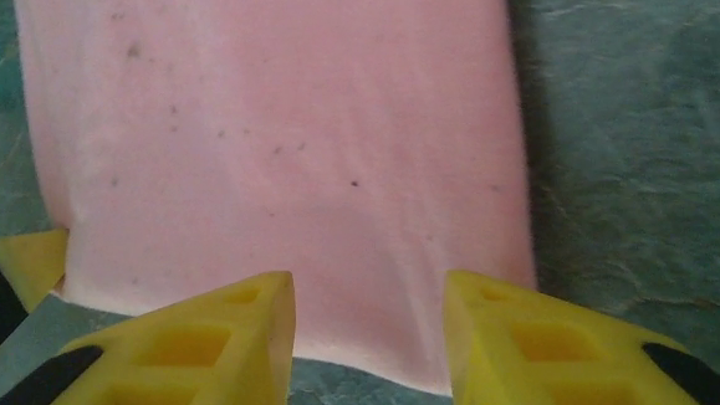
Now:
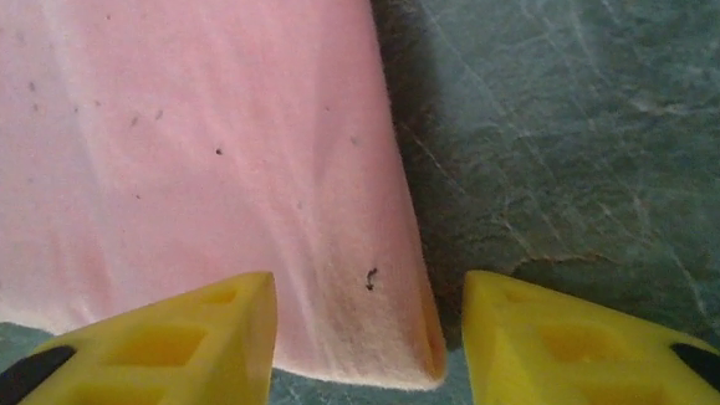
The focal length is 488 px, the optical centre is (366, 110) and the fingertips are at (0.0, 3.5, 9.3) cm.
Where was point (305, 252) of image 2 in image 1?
[429, 278]
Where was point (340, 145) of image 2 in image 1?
[478, 190]
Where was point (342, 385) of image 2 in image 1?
[448, 399]
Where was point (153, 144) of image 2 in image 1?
[292, 171]
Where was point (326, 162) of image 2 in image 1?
[463, 203]
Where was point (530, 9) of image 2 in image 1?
[659, 85]
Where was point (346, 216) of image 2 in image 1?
[477, 251]
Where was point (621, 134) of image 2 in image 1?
out of view
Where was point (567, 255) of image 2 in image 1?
[680, 299]
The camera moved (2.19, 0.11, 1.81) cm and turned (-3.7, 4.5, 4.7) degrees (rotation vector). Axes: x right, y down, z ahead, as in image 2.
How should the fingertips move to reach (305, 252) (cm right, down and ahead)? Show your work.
In image 1: (429, 278)
Lens distortion: small
Corrected for the turn = (429, 278) rotated by (3.7, -4.5, -4.7) degrees = (401, 238)
Parallax in x = 401 - 305 = 96 px
Pixels from centre = 401 - 366 = 35 px
Depth = (focal length * move right - pixels from centre * move ahead) / parallax = (488 * 2.19 - 35 * 1.81) / 96 = (1068.72 - 63.35) / 96 = 1005.37 / 96 = 10.5 cm
Right of the camera = (x - centre x) * depth / focal length = (305 - 366) * 10.5 / 488 = -1.3 cm
Down from the camera = (y - centre y) * depth / focal length = (252 - 110) * 10.5 / 488 = 3.1 cm
From the fingertips = (right, down, depth) - fingertips = (-1.3, 3.1, 10.5) - (0.0, 3.5, 9.3) = (-1.3, -0.4, 1.2) cm
Would the fingertips close on that exact spot? maybe
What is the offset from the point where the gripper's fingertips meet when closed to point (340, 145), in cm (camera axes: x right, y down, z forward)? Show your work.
In image 1: (478, 190)
Lens distortion: small
Corrected for the turn = (478, 190) rotated by (3.7, -4.5, -4.7) degrees = (442, 149)
Parallax in x = 442 - 340 = 102 px
Pixels from centre = 442 - 366 = 76 px
Depth = (focal length * move right - pixels from centre * move ahead) / parallax = (488 * 2.19 - 76 * 1.81) / 102 = (1068.72 - 137.56) / 102 = 931.16 / 102 = 9.1 cm
Right of the camera = (x - centre x) * depth / focal length = (340 - 366) * 9.1 / 488 = -0.5 cm
Down from the camera = (y - centre y) * depth / focal length = (145 - 110) * 9.1 / 488 = 0.7 cm
From the fingertips = (right, down, depth) - fingertips = (-0.5, 0.7, 9.1) - (0.0, 3.5, 9.3) = (-0.5, -2.8, -0.2) cm
Would the fingertips close on that exact spot? no
